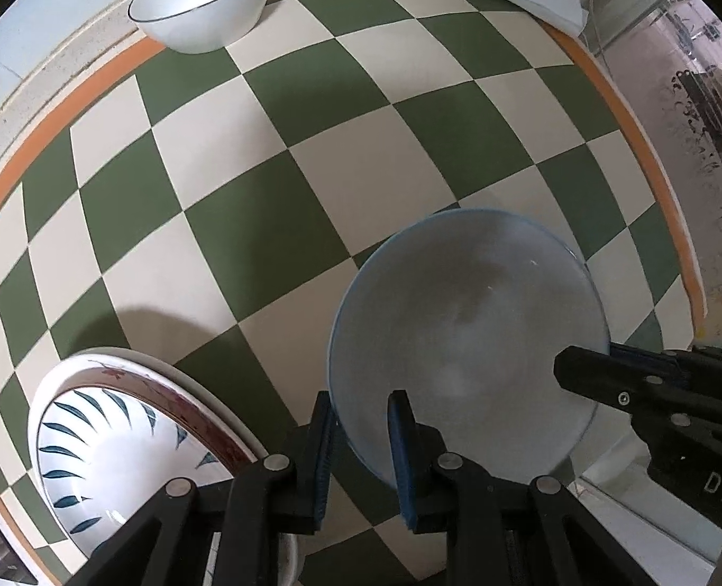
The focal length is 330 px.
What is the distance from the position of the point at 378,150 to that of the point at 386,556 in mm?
272

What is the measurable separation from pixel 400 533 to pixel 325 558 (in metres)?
0.056

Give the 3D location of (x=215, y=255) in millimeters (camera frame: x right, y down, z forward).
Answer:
(-84, -23, 173)

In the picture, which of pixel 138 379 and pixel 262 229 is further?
pixel 262 229

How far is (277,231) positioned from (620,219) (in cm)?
26.3

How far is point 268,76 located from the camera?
180 millimetres

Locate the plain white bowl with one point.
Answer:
(203, 4)

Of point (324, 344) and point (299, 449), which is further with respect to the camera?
point (324, 344)

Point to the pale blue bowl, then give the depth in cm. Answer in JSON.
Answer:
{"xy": [468, 337], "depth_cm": 15.4}

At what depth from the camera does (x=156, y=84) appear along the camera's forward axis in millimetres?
173

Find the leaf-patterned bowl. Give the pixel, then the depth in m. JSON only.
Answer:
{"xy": [113, 447], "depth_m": 0.145}

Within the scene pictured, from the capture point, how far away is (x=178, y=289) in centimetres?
17.0

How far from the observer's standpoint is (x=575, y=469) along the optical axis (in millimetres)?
183

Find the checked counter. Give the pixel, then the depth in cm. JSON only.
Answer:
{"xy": [262, 210], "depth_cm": 17.6}

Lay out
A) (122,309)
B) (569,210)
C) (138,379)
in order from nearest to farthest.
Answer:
(138,379), (122,309), (569,210)

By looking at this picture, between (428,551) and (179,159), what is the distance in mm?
319

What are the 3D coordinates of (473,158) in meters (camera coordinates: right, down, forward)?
(0.072, -0.088, 0.189)

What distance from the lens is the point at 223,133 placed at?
17.6 centimetres

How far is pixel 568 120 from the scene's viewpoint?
0.199m

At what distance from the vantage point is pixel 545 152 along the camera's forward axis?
0.195m

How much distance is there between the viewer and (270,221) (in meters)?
0.177
